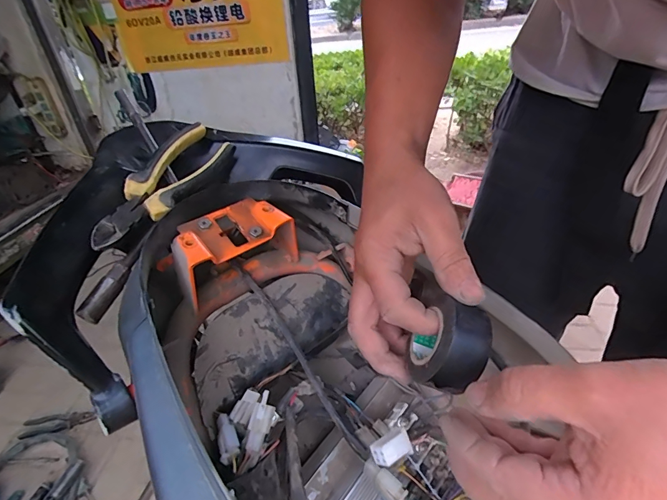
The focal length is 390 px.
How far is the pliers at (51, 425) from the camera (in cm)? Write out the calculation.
Opposite edges: (20, 432), (96, 417)
Physical size across the line of sight: about 21.1 cm
Size in pixels = sqrt((96 - 20)^2 + (432 - 417)^2) = 77 px
Distance = focal length * physical size / size in pixels = 390 * 21.1 / 77 = 106.9 cm
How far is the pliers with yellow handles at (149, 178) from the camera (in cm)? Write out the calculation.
Opposite edges: (90, 237), (234, 148)
Physical size across the line of sight: about 14.9 cm
Size in pixels = sqrt((234 - 90)^2 + (237 - 148)^2) = 169 px
Distance = focal length * physical size / size in pixels = 390 * 14.9 / 169 = 34.4 cm
